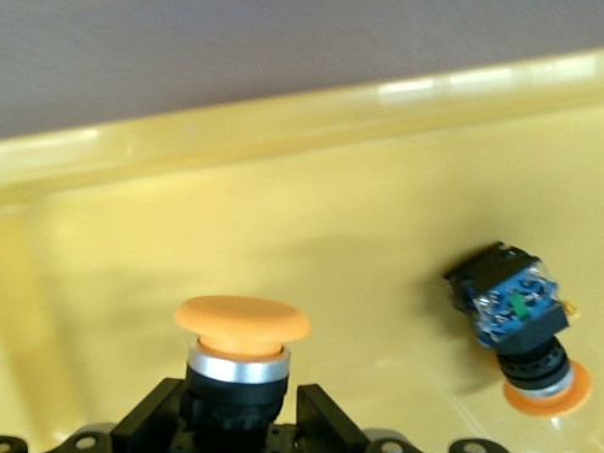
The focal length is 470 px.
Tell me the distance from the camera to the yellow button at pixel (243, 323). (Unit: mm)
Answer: roughly 129 mm
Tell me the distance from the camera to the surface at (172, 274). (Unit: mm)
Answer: roughly 199 mm
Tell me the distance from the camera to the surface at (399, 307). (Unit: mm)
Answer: roughly 227 mm
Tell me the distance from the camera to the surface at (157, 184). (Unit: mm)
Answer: roughly 188 mm
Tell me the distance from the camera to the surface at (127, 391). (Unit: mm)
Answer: roughly 210 mm
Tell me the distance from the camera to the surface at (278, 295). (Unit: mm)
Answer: roughly 212 mm
